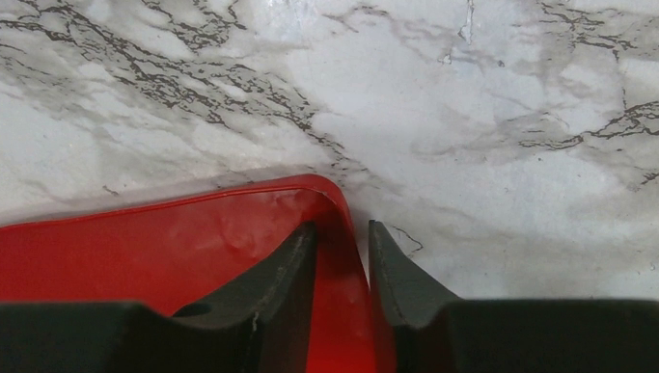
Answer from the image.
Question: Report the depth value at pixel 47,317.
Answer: 0.036 m

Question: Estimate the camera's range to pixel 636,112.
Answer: 0.129 m

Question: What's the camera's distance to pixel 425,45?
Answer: 0.129 m

